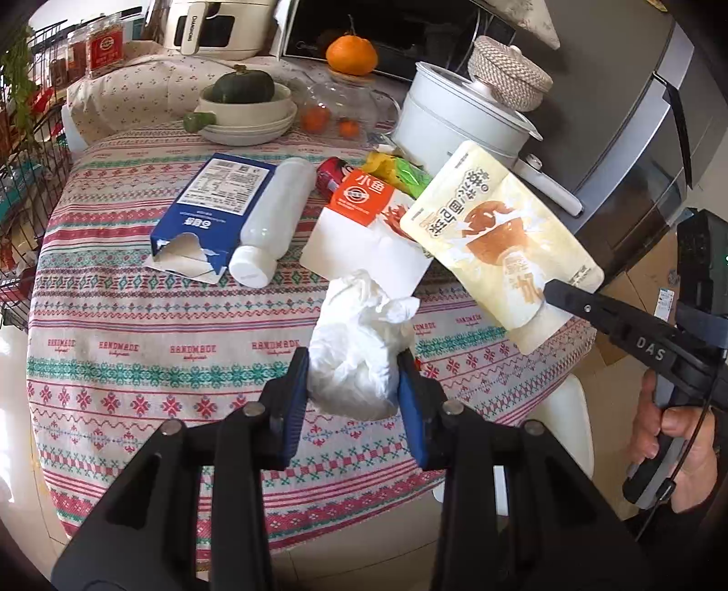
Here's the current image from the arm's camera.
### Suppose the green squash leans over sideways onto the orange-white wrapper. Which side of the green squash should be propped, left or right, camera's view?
Right.

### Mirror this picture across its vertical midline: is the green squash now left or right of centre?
Right.

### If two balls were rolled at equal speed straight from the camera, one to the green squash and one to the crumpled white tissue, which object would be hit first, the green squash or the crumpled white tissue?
The crumpled white tissue.

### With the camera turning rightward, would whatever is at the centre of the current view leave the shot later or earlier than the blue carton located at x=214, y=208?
Later.

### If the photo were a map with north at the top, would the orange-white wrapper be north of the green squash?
No.

